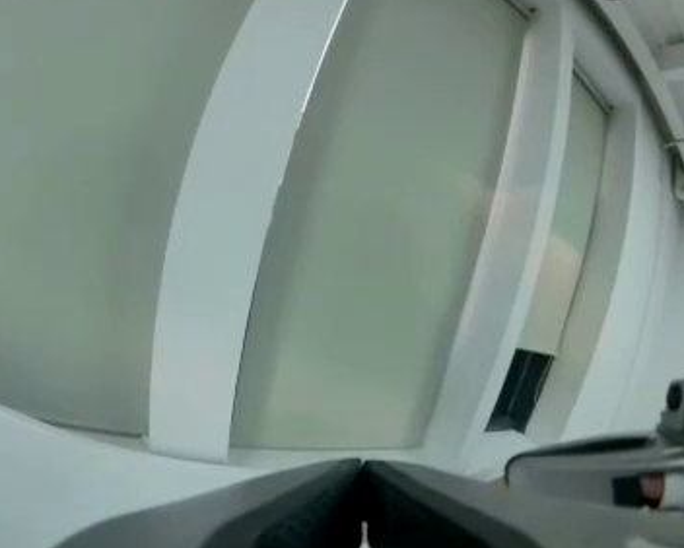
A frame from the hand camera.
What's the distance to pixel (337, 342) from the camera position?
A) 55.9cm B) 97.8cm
B
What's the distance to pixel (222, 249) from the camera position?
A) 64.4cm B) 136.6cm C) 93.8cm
A
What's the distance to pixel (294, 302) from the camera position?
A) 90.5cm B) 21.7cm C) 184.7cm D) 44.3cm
A
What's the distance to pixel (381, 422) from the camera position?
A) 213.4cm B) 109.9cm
B
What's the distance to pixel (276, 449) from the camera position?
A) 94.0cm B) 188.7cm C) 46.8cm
A
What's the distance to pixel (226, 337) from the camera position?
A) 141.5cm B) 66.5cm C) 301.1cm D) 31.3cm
B
